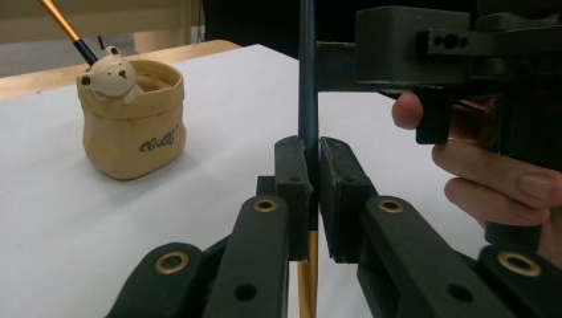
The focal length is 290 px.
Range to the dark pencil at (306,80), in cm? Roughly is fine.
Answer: 10
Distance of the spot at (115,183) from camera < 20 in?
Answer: Yes.
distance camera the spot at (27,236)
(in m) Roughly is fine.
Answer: 0.19
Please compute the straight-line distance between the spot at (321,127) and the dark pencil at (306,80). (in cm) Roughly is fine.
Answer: 28
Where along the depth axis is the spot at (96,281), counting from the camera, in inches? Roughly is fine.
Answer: 7
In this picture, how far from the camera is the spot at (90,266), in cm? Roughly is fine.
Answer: 18
